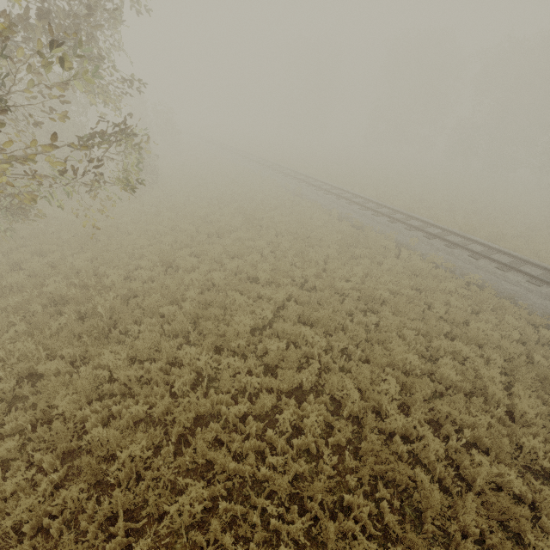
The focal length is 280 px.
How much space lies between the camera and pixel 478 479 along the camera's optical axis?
516 centimetres

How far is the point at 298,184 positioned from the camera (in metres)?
23.2

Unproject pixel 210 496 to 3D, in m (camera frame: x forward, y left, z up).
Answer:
(4.85, 1.14, -3.90)

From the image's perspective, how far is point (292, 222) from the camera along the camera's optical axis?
637 inches

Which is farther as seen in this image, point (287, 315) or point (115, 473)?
point (287, 315)

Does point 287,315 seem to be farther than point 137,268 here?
No

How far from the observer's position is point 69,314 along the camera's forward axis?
7562mm

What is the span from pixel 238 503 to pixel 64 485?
3.09 m

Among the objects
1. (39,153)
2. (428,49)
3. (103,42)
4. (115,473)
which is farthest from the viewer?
(428,49)

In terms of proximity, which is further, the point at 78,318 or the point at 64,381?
the point at 78,318

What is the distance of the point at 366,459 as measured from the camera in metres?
5.51

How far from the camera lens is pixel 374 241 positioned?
1445 centimetres

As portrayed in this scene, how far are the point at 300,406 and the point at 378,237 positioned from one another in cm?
1135

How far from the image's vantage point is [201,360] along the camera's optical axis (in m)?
7.09

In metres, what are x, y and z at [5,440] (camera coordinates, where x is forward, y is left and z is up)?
(5.27, 5.16, -3.17)

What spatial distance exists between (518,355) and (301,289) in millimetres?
7186

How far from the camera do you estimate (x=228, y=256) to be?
12258 mm

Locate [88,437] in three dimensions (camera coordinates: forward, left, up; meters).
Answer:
(5.24, 3.56, -3.10)

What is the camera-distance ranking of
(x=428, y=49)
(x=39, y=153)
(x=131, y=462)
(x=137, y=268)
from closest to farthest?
(x=131, y=462), (x=39, y=153), (x=137, y=268), (x=428, y=49)
